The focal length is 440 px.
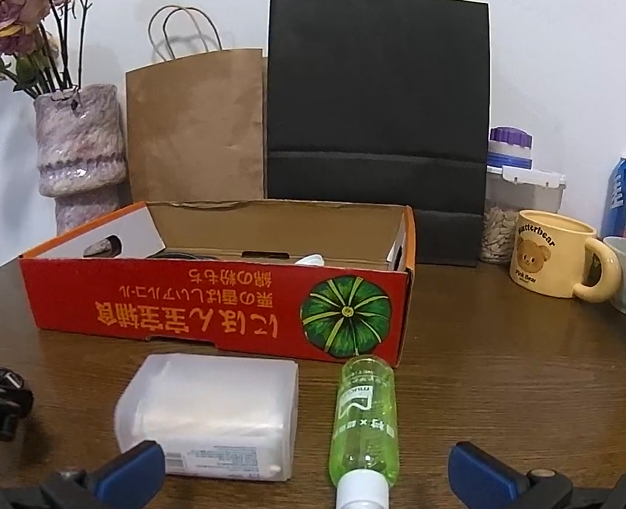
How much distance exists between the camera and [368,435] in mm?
183

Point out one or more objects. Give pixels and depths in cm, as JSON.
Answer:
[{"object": "open red cardboard box", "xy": [214, 312], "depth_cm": 30.2}, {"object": "bear mug", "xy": [554, 262], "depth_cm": 41.9}, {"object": "brown paper bag", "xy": [196, 124], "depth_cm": 55.0}, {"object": "black bag", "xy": [378, 112], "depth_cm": 48.2}, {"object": "frosted plastic box", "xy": [214, 423], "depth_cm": 17.9}, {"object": "green spray bottle", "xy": [364, 417], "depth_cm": 19.3}]

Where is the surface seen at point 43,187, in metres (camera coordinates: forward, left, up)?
(0.530, 0.377, 0.113)

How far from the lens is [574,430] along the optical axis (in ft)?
0.72

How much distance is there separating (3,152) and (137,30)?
1.127ft

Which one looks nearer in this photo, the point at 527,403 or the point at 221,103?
the point at 527,403

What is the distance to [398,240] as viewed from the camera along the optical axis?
458 millimetres

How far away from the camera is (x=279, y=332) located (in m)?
0.30

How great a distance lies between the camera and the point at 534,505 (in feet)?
0.21

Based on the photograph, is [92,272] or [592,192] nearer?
[92,272]

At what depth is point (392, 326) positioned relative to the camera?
0.28m

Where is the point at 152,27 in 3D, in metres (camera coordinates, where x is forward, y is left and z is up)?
(0.574, 0.238, 0.360)

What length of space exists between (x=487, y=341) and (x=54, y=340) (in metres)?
0.37

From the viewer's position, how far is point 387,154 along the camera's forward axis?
1.620ft

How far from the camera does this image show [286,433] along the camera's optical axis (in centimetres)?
17.8

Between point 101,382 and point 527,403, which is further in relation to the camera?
point 101,382

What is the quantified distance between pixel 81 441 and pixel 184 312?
122 millimetres

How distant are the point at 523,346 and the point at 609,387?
3.24 inches
